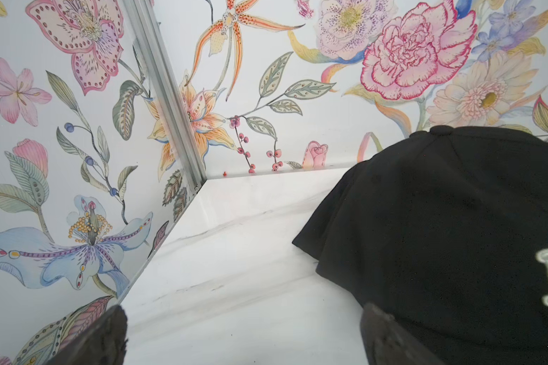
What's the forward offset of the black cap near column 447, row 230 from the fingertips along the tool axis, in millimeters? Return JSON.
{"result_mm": 67}
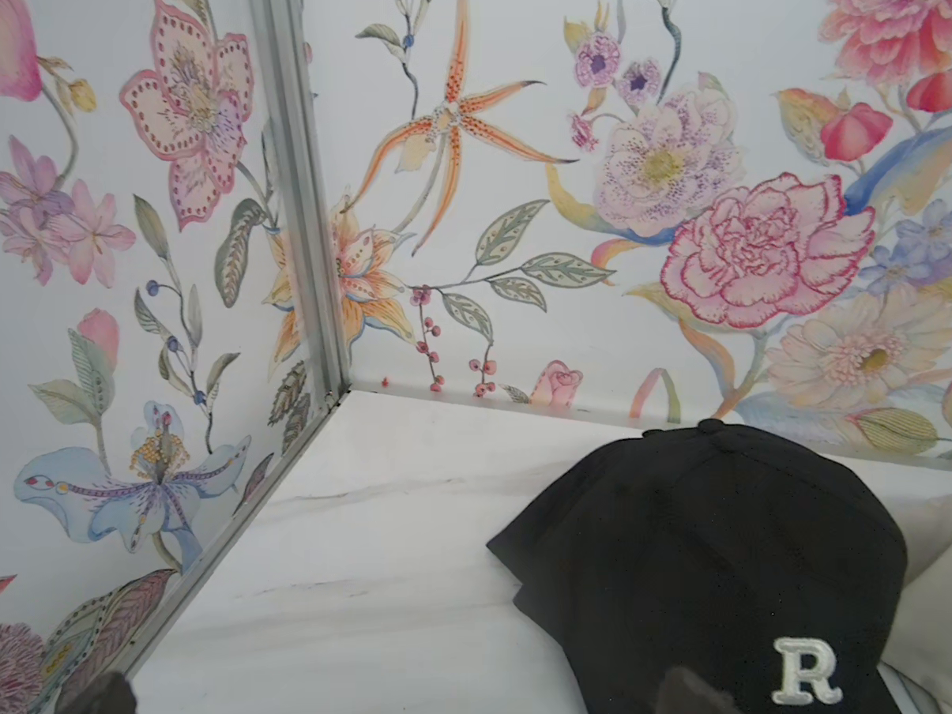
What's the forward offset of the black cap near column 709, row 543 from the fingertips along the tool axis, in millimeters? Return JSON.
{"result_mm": 147}
